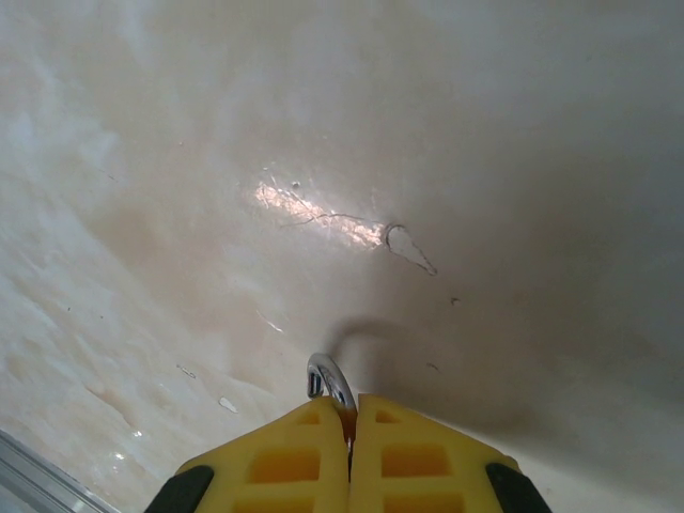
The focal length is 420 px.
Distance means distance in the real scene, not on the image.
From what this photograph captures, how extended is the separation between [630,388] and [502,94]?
0.056 metres

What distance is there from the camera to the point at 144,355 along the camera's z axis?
13.4cm

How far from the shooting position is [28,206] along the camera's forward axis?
0.127 metres

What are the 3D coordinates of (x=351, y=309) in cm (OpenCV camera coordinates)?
(0.2, 1.1, 9.2)

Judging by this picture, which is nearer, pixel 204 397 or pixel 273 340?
pixel 273 340

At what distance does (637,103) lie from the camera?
0.057 m

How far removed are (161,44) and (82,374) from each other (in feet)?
0.426

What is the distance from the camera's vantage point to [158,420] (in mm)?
149

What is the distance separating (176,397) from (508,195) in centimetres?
12.0

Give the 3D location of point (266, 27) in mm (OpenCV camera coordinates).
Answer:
(-13, -41, 74)

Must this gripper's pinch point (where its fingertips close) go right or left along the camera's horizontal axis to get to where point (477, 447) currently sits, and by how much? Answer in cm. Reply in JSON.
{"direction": "right", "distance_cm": 2.2}

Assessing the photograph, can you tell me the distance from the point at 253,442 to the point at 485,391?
48 mm

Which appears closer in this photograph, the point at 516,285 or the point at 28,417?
the point at 516,285

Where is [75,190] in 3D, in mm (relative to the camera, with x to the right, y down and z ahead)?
(-73, -19, 115)

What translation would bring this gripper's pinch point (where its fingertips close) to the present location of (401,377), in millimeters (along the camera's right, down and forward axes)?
(13, -9, 1)

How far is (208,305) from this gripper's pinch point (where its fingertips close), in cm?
4.7

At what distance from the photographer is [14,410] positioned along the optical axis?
20.3 centimetres

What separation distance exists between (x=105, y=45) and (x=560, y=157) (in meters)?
0.094

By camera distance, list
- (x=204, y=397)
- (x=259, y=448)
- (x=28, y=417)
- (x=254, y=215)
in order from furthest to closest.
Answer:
1. (x=28, y=417)
2. (x=204, y=397)
3. (x=254, y=215)
4. (x=259, y=448)

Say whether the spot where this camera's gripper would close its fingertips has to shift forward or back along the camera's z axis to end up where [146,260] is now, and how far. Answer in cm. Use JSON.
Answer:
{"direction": "forward", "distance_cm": 2.1}

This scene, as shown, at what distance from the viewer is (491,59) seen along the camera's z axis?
62 mm

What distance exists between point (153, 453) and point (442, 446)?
0.446ft

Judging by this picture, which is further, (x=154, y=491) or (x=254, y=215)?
(x=154, y=491)

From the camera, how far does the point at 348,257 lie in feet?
0.285

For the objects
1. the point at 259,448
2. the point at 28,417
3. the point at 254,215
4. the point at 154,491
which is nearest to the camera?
the point at 259,448

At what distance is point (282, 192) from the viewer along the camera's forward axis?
0.087 m

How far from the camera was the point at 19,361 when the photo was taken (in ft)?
0.581
